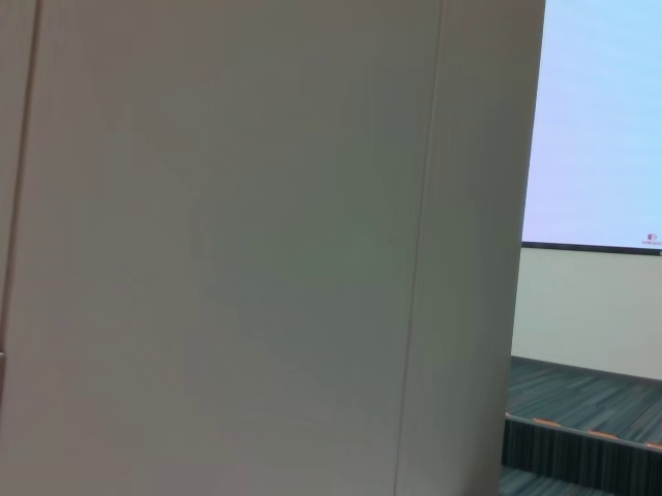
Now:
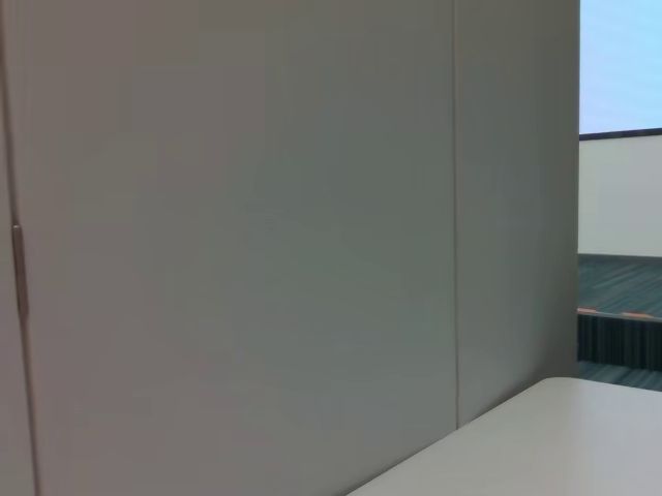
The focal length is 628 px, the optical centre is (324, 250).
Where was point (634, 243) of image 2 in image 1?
[548, 349]
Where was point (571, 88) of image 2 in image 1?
[517, 224]
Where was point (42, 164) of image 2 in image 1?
[38, 290]
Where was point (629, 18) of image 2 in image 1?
[561, 140]
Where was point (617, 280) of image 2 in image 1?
[530, 384]
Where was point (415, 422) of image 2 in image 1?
out of view
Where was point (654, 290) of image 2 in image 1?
[564, 399]
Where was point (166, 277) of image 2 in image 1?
[135, 403]
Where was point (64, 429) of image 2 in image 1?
out of view
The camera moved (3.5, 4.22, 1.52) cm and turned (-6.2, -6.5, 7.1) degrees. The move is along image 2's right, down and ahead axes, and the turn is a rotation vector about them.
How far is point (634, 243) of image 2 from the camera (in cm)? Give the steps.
In image 1: (548, 349)
Lens distortion: small
Without the rotation = (548, 349) rotated by (6.2, 6.5, -7.1) degrees = (636, 250)
Disparity in y = 250 − 243 = 7 px, too small to triangulate
Depth ≈ 444.8 cm
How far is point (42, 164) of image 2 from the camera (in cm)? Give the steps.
In image 1: (38, 290)
Lens distortion: small
Without the rotation = (38, 290) rotated by (6.2, 6.5, -7.1) degrees = (123, 251)
Disparity in y = 251 − 164 = 87 px
Pixels from centre = 251 − 250 = 1 px
Depth = (focal length × move down − pixels from centre × move ahead) ÷ disparity = (628 × 4.22 − 1 × 1.52) ÷ 87 = (2650.16 − 1.52) ÷ 87 = 2648.64 ÷ 87 = 30.4 cm
